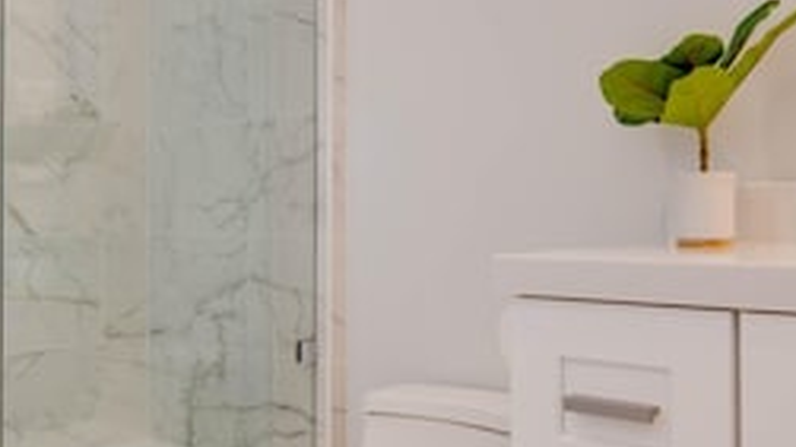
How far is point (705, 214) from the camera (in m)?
1.406
